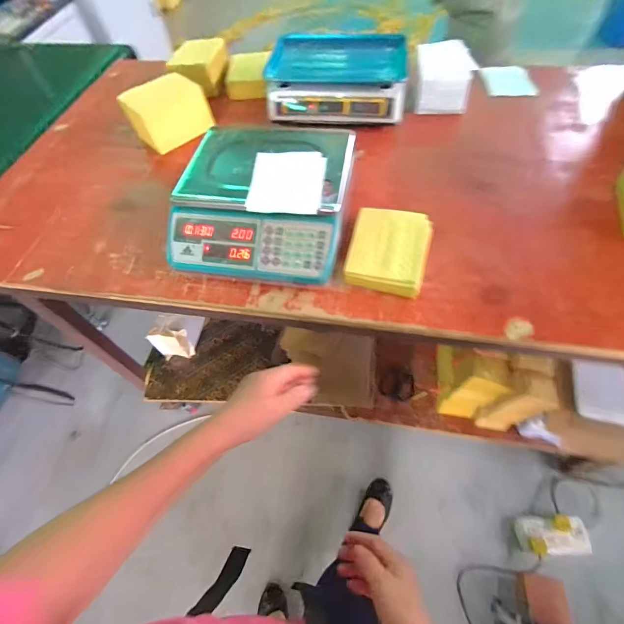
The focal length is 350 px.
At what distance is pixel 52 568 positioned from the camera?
0.278m

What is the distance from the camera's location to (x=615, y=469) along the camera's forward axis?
3.779 ft

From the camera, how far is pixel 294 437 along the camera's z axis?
53.11 inches

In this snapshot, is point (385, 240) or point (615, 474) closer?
point (385, 240)

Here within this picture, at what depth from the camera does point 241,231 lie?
58.5 cm

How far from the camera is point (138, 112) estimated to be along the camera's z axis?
0.762 metres

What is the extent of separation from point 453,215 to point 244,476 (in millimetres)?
1126

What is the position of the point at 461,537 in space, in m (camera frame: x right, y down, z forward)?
(0.488, 0.737, 1.127)

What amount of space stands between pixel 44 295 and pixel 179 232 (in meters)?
0.419

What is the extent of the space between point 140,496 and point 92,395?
1.202 metres

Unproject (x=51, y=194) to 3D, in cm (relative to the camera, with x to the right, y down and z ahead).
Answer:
(-54.7, -24.7, 72.5)

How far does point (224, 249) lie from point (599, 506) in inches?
57.39

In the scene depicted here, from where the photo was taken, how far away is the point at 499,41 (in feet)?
6.473

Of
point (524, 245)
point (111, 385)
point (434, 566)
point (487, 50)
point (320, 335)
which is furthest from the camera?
point (487, 50)

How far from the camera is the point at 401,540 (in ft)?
3.744

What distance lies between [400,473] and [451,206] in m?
0.945

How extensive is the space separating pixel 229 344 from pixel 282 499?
23.92 inches

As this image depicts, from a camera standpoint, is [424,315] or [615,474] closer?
[424,315]

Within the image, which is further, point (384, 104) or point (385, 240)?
point (384, 104)

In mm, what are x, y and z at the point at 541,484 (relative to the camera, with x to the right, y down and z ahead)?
(748, 563, 1127)

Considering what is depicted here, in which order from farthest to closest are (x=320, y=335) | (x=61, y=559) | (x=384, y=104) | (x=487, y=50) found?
(x=487, y=50)
(x=320, y=335)
(x=384, y=104)
(x=61, y=559)

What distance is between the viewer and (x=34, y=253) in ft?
2.276

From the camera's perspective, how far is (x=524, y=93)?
0.860 m
